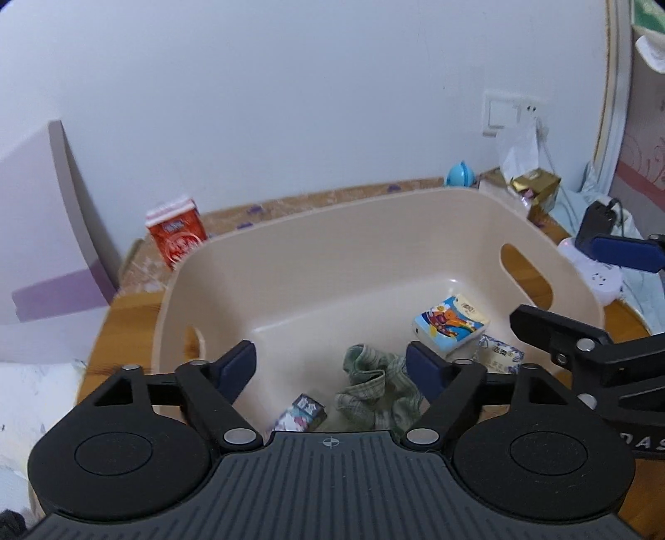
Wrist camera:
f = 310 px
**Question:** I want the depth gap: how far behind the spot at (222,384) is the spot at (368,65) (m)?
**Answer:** Roughly 0.305 meters.

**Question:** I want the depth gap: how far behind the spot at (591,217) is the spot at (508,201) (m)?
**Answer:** Roughly 0.116 meters.

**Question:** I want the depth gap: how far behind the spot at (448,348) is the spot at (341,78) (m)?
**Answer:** Roughly 0.162 meters.

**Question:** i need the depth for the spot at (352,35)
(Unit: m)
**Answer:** I'd estimate 0.375 meters.

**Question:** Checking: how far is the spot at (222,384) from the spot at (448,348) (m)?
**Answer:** Roughly 0.212 meters in a straight line.

